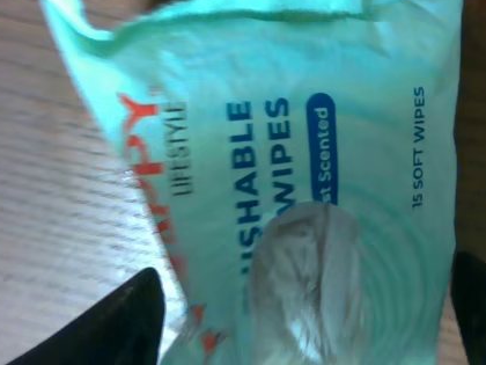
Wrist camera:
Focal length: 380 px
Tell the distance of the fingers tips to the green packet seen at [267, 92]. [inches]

2.2 inches

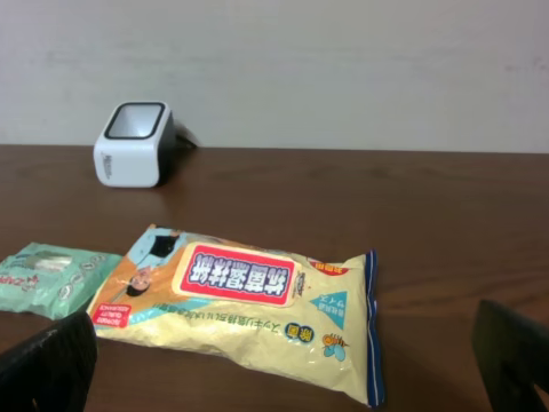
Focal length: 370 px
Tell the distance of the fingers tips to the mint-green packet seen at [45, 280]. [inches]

11.2 inches

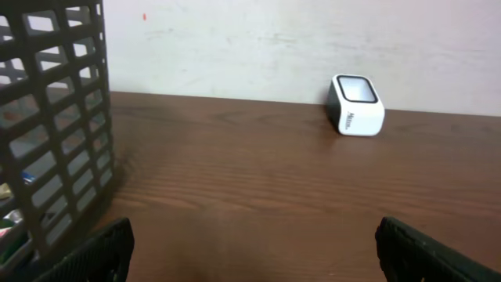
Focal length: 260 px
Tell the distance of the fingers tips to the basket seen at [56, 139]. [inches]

7.0 inches

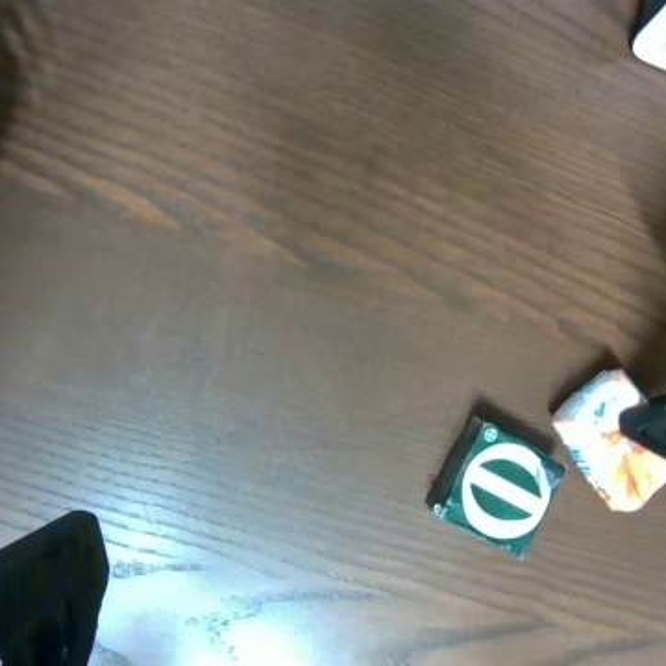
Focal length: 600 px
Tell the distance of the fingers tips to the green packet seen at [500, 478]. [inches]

10.7 inches

